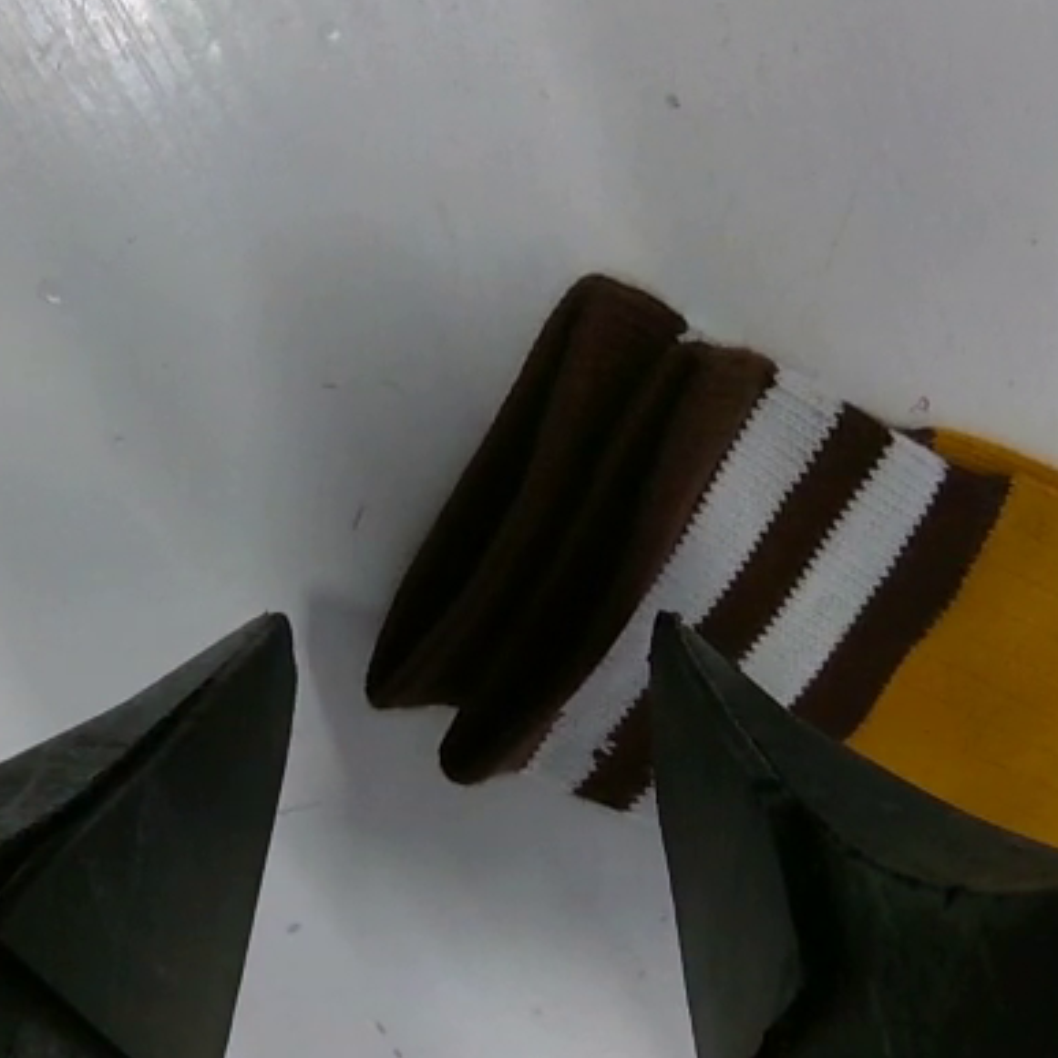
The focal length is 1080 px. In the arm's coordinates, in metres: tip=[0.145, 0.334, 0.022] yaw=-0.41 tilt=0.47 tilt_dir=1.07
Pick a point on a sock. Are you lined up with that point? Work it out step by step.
Sock: at (1051, 657)
Where the gripper would land: (468, 622)
Gap right in the picture ≈ 0.091 m
Gap up in the picture ≈ -0.012 m
Picture right, in the arm's axes = (cos(yaw), sin(yaw)) = (cos(-0.41), sin(-0.41)) = (0.917, -0.399)
Picture up, in the arm's axes = (-sin(yaw), cos(yaw)) = (0.399, 0.917)
Move = gap right · picture right + gap up · picture up = 0.091 · (0.917, -0.399) + (-0.012) · (0.399, 0.917) = (0.079, -0.047) m
Goal = tip + move = (0.145, 0.334) + (0.079, -0.047) = (0.224, 0.287) m
Length of the move = √(0.079² + (-0.047)²) = 0.092 m
Lined up (within 0.02 m)? 0.092 ≥ 0.02, so no
